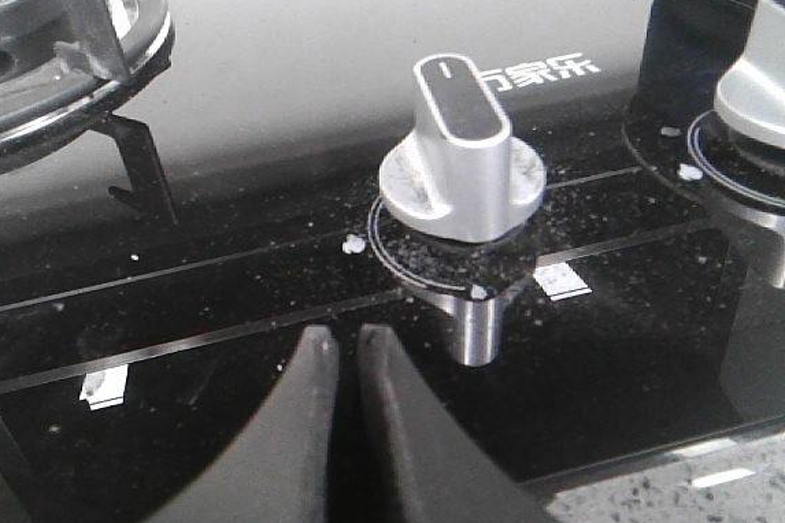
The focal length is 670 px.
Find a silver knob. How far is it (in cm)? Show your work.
Location: (463, 182)
Opposite edges: (442, 235), (491, 93)
Apparent span = √((491 - 442)² + (235 - 93)²) = 150 px
Real span ≈ 3.8 cm
Depth = focal length · real span / apparent span = 670 · 3.8 / 150 = 17.0 cm
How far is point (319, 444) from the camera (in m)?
0.077
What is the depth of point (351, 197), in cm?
20.7
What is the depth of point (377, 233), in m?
0.191
